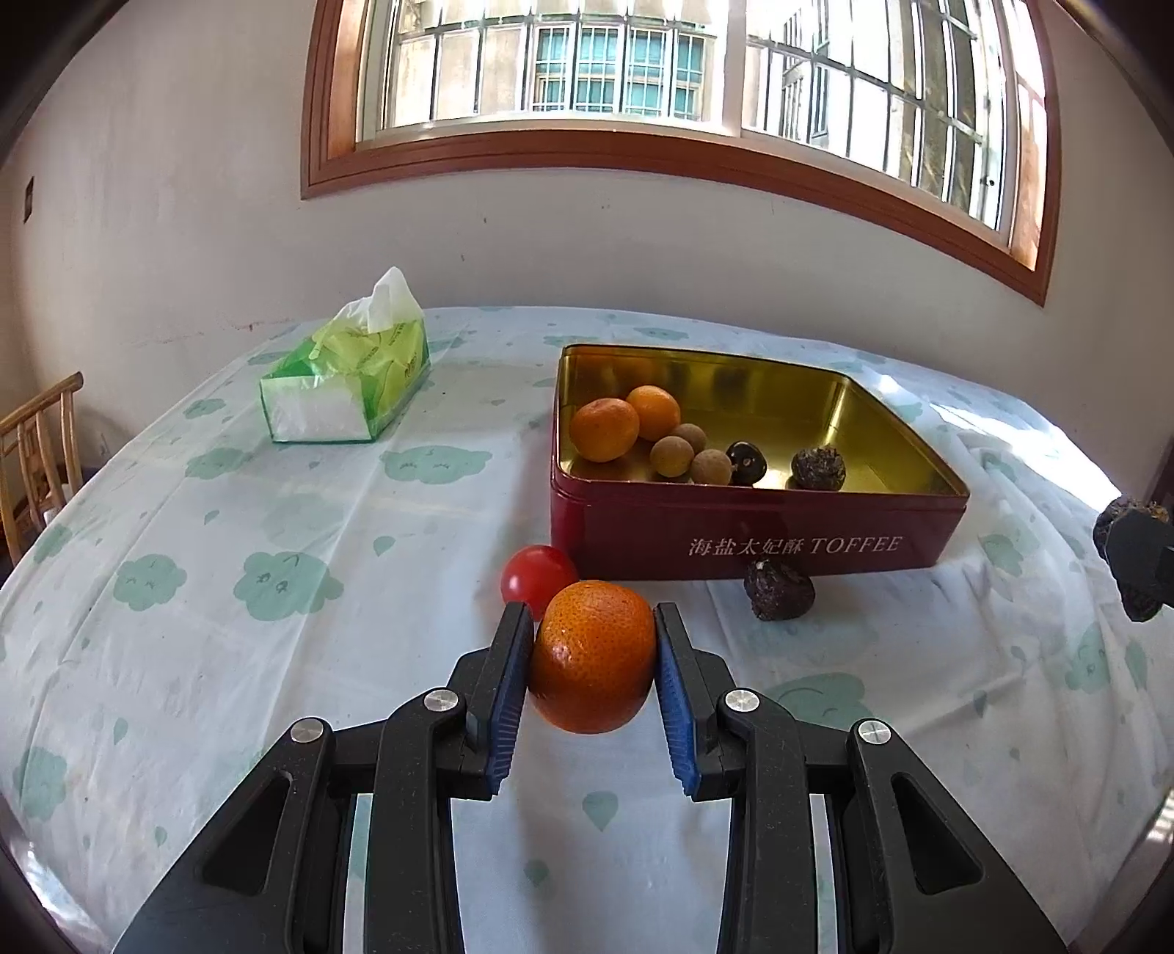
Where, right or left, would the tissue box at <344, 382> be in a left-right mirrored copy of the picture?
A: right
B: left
A
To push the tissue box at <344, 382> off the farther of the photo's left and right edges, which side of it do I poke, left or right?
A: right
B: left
B
